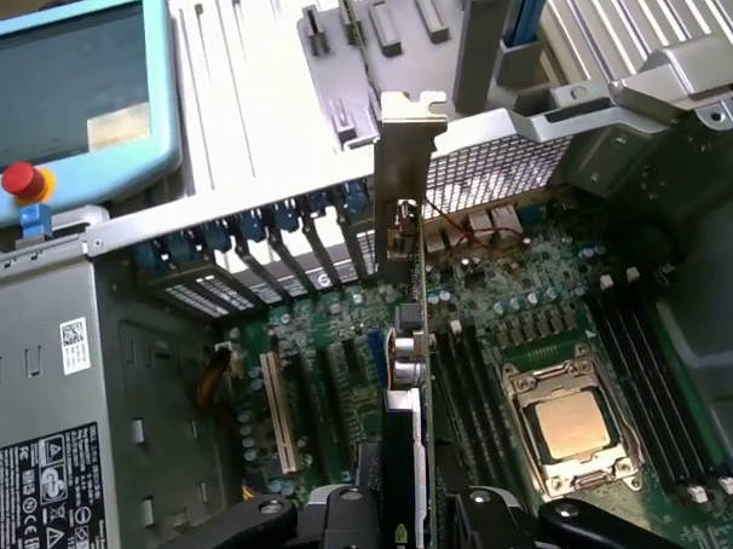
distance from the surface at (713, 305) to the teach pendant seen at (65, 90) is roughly 55.6 cm
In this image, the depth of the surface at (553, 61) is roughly 44.9 cm.
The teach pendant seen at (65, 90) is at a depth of 44.5 cm.
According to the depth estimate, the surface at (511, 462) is 32.8 cm from the camera.
